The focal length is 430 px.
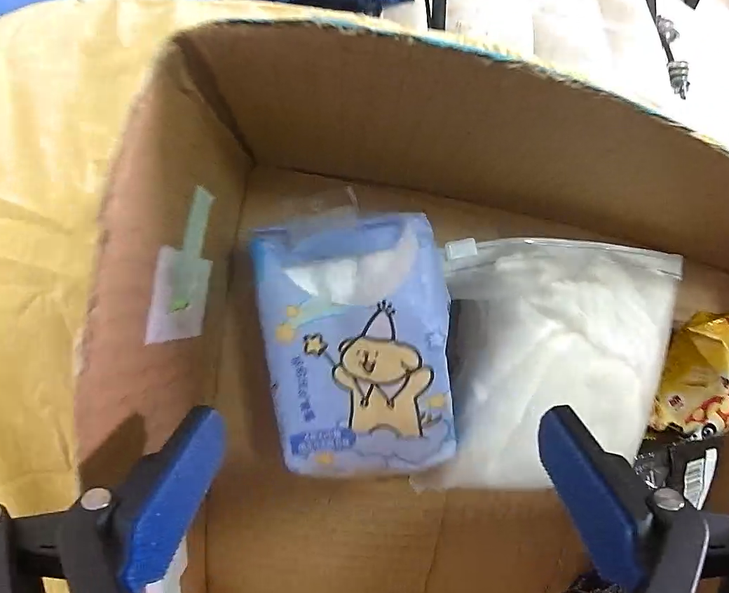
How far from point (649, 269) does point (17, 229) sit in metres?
0.320

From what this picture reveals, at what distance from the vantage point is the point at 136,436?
0.109 m

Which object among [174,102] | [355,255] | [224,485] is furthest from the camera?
[224,485]

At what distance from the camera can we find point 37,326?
0.186 meters

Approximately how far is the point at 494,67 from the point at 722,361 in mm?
171

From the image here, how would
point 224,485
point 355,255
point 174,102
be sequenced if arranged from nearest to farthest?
point 174,102, point 355,255, point 224,485

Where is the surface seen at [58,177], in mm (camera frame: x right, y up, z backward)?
(-171, 65, -188)

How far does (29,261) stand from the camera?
0.185m

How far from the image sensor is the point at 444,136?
0.421 ft

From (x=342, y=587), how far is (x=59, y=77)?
0.333m

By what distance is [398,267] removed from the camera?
0.463 ft

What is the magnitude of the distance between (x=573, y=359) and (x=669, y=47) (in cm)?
140.0

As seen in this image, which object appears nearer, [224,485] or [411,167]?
[411,167]

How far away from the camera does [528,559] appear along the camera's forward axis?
192 millimetres

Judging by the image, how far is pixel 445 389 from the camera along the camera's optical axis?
144 mm

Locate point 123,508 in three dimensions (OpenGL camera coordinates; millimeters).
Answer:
(-48, -42, -68)

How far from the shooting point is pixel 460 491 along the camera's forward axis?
0.190 meters

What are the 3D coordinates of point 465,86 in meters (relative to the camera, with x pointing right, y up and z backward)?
(0.025, 0.053, -0.097)

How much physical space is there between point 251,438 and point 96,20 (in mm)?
268

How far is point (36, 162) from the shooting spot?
18.6 centimetres

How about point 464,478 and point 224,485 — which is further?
point 224,485

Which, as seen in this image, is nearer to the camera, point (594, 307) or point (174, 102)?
point (174, 102)
